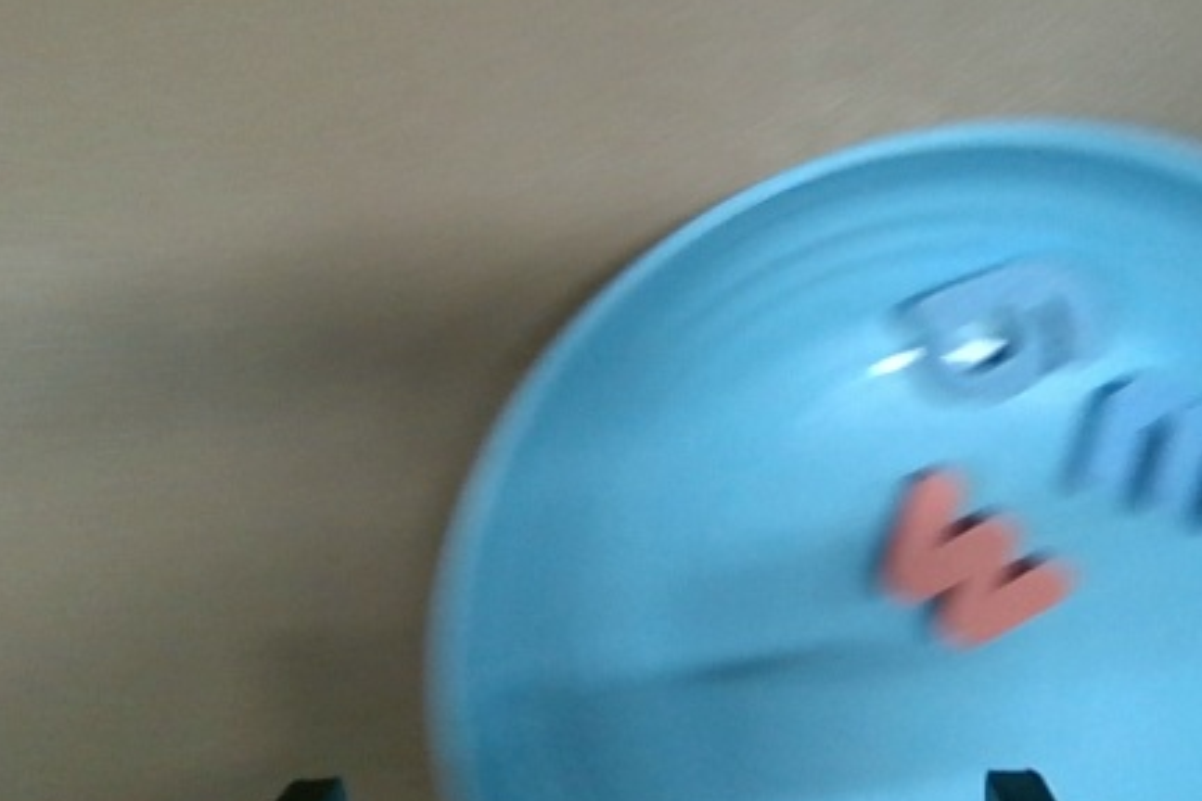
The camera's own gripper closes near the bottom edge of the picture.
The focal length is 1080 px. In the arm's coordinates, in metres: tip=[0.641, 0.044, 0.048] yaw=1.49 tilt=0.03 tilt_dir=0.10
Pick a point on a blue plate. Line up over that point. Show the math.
Blue plate: pixel (677, 557)
Where the gripper would land: (681, 666)
Gap right in the picture ≈ 0.000 m
Gap up in the picture ≈ 0.022 m
Picture right, in the arm's axes = (cos(yaw), sin(yaw)) = (cos(1.49), sin(1.49)) = (0.081, 0.997)
Picture up, in the arm's axes = (-sin(yaw), cos(yaw)) = (-0.997, 0.081)
Move = gap right × picture right + gap up × picture up = 0.000 × (0.081, 0.997) + 0.022 × (-0.997, 0.081) = (-0.022, 0.002) m
New position = tip + move = (0.641, 0.044) + (-0.022, 0.002) = (0.619, 0.046) m
Length of the move = √((-0.022)² + 0.002²) = 0.022 m
Lined up already (within 0.02 m)? 0.022 ≥ 0.02, so no
